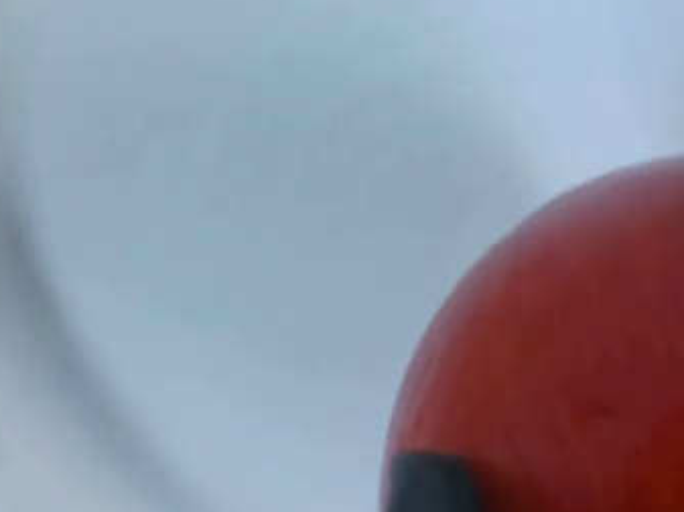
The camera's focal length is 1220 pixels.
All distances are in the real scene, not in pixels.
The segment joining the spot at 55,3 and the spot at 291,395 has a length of 3.1in.
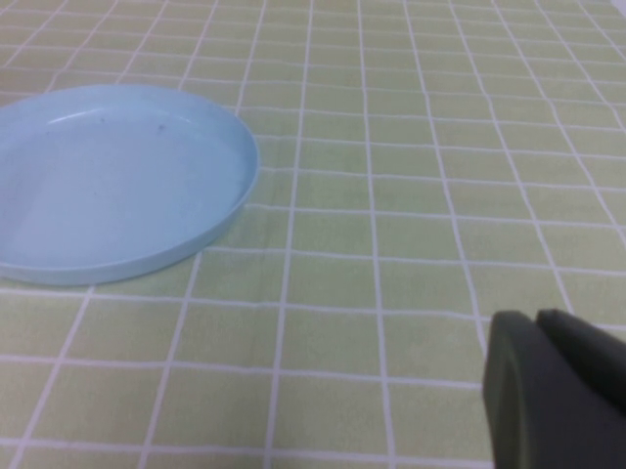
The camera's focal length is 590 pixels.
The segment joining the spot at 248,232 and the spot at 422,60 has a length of 11.2in.
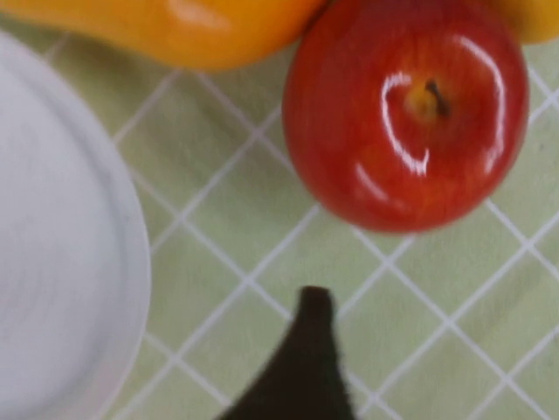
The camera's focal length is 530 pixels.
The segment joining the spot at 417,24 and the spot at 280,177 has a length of 3.2in.
